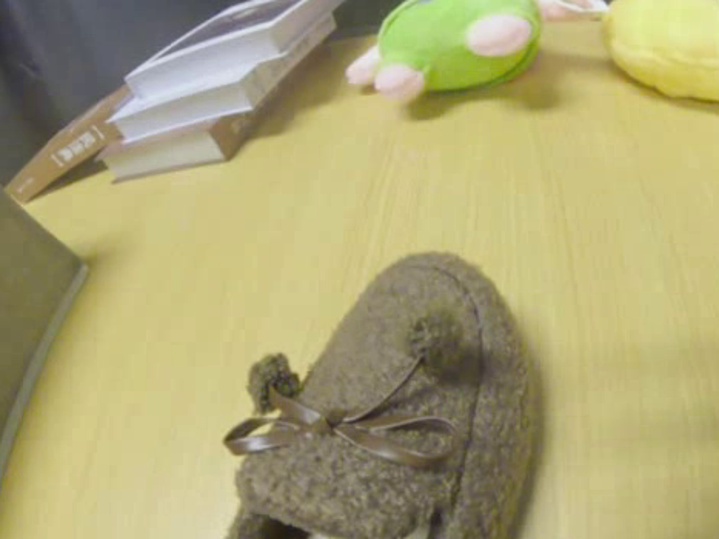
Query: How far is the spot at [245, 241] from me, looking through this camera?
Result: 35.1 cm
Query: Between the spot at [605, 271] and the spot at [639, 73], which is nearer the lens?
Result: The spot at [605, 271]
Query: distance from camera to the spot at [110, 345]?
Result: 32.3 cm
